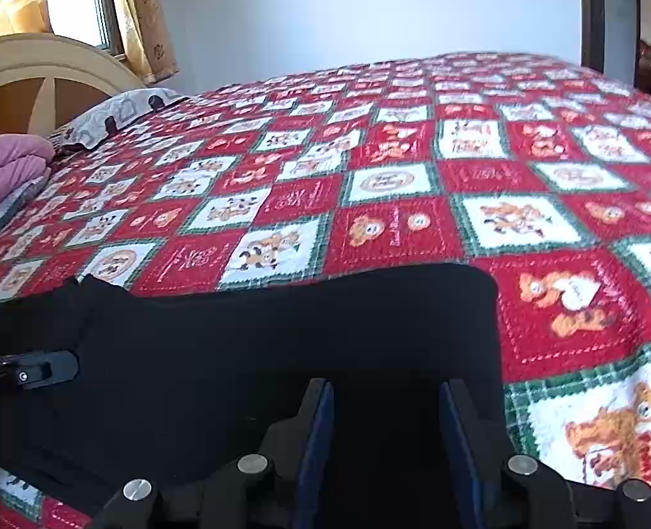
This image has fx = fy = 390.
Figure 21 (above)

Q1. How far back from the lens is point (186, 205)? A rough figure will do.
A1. Point (186, 205) has a depth from the camera of 44 cm.

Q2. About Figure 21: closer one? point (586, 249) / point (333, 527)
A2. Comparing how far point (586, 249) and point (333, 527) are from the camera, the nearer is point (333, 527).

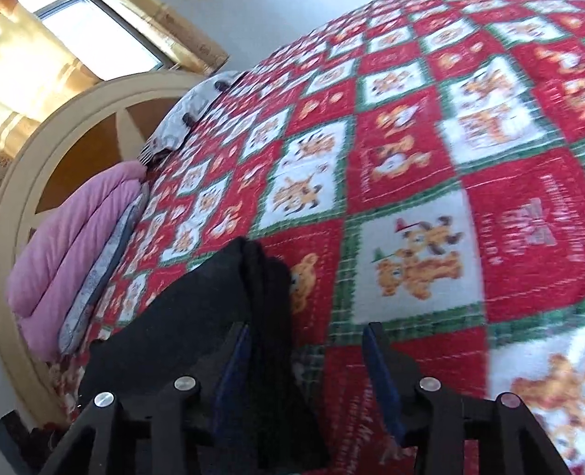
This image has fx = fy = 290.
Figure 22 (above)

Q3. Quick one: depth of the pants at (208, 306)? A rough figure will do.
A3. In camera coordinates, the pants at (208, 306) have a depth of 16 cm.

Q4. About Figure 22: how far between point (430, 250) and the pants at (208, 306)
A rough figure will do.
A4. Straight-line distance, point (430, 250) to the pants at (208, 306): 13 cm.

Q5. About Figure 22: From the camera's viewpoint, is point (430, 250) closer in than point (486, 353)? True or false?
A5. False

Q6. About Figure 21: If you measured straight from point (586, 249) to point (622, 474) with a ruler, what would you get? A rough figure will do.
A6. A string stretched from point (586, 249) to point (622, 474) would measure 16 cm.

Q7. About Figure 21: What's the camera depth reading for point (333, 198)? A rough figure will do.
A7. Point (333, 198) lies at roughly 37 cm from the camera.

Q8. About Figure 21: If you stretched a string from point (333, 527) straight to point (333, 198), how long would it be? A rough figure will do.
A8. The 3D distance between point (333, 527) and point (333, 198) comes to 30 cm.

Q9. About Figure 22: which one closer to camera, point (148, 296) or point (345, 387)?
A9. Looking at point (148, 296) and point (345, 387), what sits nearer the lens is point (345, 387).

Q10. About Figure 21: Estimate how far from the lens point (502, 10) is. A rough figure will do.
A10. The camera depth at point (502, 10) is 179 cm.

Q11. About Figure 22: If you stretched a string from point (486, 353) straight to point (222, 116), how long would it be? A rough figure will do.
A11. The real-world distance between point (486, 353) and point (222, 116) is approximately 81 cm.

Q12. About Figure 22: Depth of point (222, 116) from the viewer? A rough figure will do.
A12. Point (222, 116) sits 75 cm from the camera.

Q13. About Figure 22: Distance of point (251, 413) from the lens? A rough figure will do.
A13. The camera is separated from point (251, 413) by 11 cm.

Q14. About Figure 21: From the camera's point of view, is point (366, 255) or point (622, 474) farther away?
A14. Between point (622, 474) and point (366, 255), the greater distance from the camera belongs to point (366, 255).

